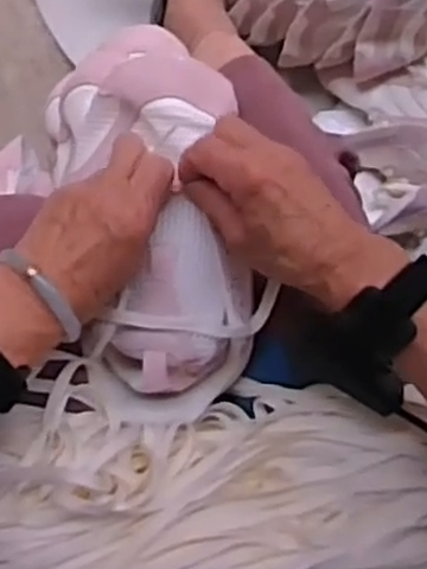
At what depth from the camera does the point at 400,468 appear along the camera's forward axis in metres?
0.523

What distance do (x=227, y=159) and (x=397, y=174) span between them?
1.521ft

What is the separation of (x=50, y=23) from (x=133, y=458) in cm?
61.9

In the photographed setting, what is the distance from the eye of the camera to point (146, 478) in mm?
520

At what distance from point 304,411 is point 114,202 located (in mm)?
186

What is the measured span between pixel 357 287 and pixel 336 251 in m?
0.024

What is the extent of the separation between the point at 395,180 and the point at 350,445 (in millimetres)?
428

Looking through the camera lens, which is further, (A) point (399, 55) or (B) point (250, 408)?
(A) point (399, 55)

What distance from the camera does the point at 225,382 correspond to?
569 mm

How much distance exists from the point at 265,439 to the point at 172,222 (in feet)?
0.484

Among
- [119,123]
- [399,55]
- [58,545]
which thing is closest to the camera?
[58,545]

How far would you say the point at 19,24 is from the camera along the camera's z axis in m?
0.960

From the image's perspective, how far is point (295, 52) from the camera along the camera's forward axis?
88.2 centimetres

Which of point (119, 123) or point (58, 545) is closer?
point (58, 545)

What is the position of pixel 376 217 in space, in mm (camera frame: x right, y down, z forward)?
(165, -69, 848)

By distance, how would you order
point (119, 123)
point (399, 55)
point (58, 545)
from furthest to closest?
point (399, 55) > point (119, 123) > point (58, 545)

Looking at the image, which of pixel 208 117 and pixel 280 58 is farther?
pixel 280 58

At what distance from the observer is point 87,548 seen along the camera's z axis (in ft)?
1.625

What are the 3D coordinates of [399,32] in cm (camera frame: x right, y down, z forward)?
(18.3, -24.8, 80.9)

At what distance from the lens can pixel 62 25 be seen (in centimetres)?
95.9

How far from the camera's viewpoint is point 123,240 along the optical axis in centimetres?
46.9

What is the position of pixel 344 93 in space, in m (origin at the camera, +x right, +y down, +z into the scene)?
(0.146, -0.214, 0.917)

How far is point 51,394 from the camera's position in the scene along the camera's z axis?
0.520m
